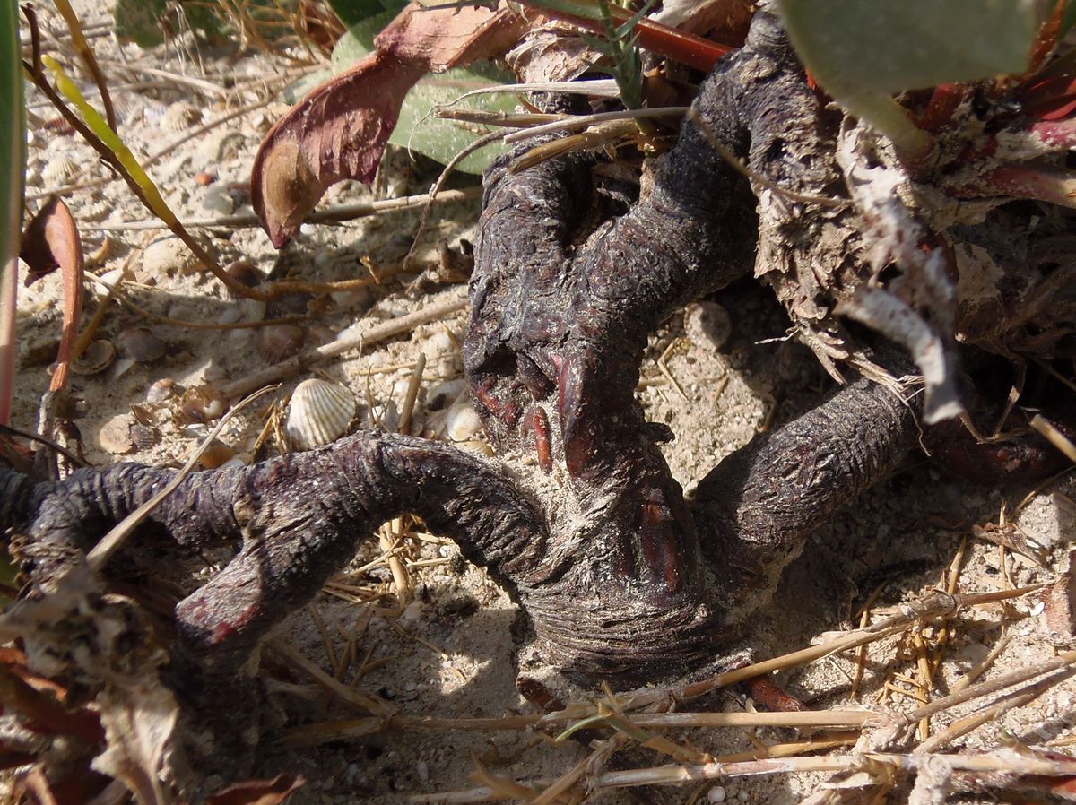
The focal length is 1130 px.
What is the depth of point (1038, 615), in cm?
20.9
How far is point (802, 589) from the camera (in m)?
0.220
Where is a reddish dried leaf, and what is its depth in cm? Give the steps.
Location: (48, 257)
Edges: (50, 199), (65, 385)
Span in the image = √((65 - 50)² + (385 - 199)²) = 187 px
Actual span ≈ 4.1 cm
Depth = focal length × actual span / span in the image = 1130 × 4.1 / 187 = 24.8 cm
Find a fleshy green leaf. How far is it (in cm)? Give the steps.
Location: (450, 132)
Edges: (404, 146), (510, 73)
Span in the image = √((510 - 404)² + (146 - 73)²) = 129 px
Actual span ≈ 3.1 cm
Depth = focal length × actual span / span in the image = 1130 × 3.1 / 129 = 27.2 cm
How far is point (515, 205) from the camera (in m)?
0.216
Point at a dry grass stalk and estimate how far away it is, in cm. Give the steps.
Location: (316, 216)
Edges: (82, 229), (480, 194)
Span in the image = √((480 - 82)² + (229 - 194)²) = 400 px
Actual span ≈ 9.9 cm
Depth = focal length × actual span / span in the image = 1130 × 9.9 / 400 = 28.0 cm
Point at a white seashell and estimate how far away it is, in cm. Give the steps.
Location: (318, 413)
Edges: (291, 443), (343, 386)
Span in the image = √((343 - 291)² + (443 - 386)²) = 77 px
Actual span ≈ 1.7 cm
Depth = focal length × actual span / span in the image = 1130 × 1.7 / 77 = 24.9 cm
